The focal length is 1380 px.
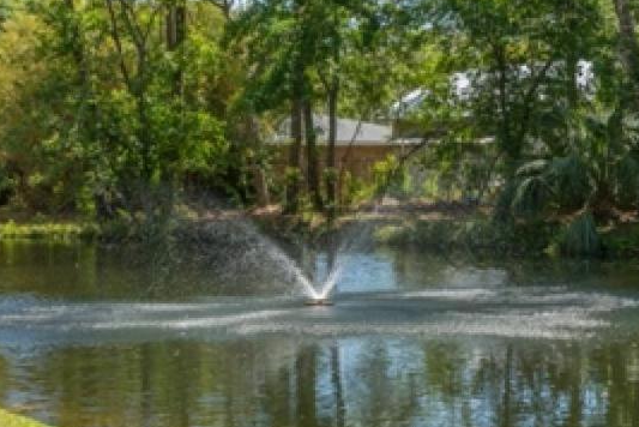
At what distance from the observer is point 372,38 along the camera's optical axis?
31105 millimetres

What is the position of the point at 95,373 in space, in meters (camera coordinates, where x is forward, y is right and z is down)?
(14.27, -2.27, 1.62)

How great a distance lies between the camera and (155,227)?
32119 millimetres

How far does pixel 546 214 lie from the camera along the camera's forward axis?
29.5 m

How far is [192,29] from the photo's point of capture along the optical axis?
3509 centimetres

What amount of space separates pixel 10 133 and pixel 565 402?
26.9 meters

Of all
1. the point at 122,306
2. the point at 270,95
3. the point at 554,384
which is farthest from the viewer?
the point at 270,95

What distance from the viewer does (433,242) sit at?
30.3m

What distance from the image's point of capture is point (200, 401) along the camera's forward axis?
12823 millimetres

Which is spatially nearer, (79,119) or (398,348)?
(398,348)

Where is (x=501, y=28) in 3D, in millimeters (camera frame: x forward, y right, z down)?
(29411, 3914, -3979)

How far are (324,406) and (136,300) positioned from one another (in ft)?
28.7

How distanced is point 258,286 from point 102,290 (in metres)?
2.51

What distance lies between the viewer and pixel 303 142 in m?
39.6

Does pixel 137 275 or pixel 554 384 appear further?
pixel 137 275

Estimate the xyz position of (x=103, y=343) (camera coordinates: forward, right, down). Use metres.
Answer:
(16.24, -2.49, 1.50)

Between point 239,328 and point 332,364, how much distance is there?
115 inches

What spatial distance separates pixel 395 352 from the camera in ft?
51.2

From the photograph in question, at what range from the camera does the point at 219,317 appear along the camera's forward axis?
60.6 ft

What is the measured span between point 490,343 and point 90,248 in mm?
17467

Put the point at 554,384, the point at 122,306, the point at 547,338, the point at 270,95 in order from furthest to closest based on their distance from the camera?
the point at 270,95 → the point at 122,306 → the point at 547,338 → the point at 554,384

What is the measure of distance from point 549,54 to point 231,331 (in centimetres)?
1453

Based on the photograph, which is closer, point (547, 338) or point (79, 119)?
point (547, 338)
